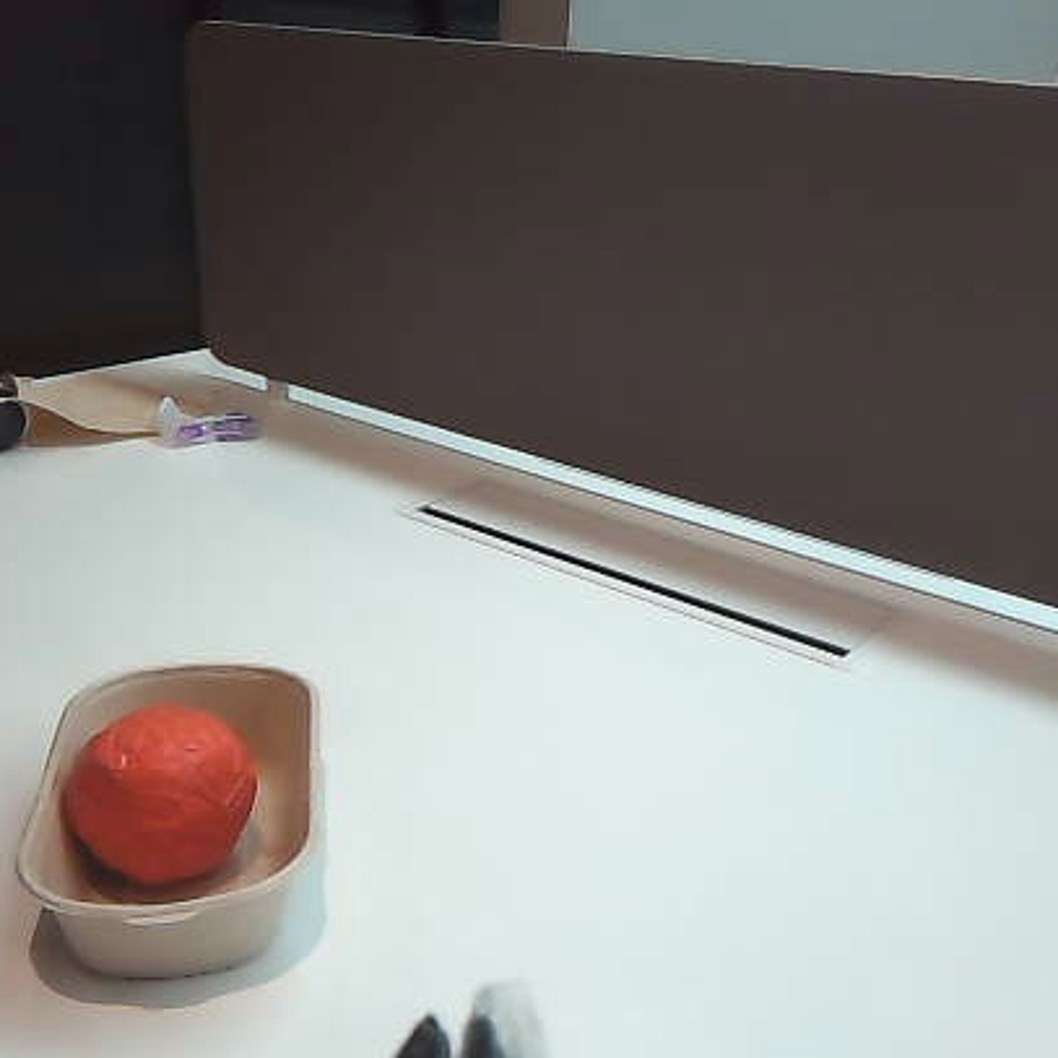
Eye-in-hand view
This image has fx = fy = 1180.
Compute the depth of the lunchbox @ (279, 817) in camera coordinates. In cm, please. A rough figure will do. ~55cm
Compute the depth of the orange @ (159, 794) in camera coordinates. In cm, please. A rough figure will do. ~48cm
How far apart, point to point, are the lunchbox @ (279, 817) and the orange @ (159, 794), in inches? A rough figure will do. ~3in
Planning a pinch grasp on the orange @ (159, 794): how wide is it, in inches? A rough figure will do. ~3in
